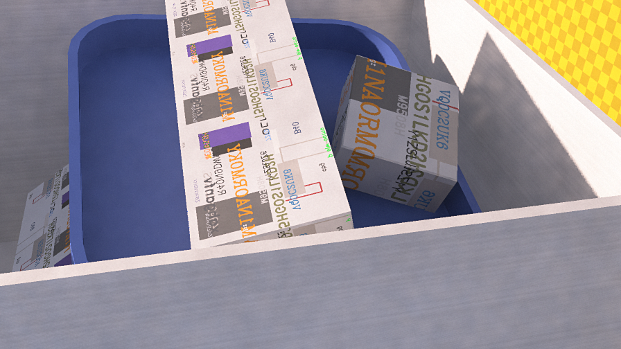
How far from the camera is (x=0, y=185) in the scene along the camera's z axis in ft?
1.741

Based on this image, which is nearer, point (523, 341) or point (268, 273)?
point (268, 273)

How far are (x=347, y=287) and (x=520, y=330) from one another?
0.299 feet

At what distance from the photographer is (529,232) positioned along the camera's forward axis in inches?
10.45

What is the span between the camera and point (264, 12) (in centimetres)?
36.1

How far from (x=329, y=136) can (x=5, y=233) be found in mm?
294

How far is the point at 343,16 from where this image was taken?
20.44 inches

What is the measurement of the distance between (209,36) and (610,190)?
209 mm

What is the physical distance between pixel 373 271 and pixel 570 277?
0.294ft

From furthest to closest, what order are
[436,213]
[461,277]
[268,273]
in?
[436,213] > [461,277] > [268,273]

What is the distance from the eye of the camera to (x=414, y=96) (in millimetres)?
412

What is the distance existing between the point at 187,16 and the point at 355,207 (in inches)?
5.52

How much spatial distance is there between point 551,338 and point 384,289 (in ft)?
0.313

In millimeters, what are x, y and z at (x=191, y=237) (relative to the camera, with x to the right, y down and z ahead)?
(-46, 24, 270)

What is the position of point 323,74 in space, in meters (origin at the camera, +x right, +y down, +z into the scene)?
(0.009, -0.069, 0.475)

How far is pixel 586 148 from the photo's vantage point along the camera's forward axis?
0.336 meters

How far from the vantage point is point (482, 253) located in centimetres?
26.6

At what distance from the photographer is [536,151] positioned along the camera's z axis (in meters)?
0.380

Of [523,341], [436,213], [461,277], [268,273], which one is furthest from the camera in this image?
[436,213]

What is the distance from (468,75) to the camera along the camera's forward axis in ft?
1.479

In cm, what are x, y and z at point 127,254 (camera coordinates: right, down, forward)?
(-9.1, 4.0, 34.5)

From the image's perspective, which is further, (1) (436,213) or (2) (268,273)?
(1) (436,213)

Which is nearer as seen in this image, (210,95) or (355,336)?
(355,336)
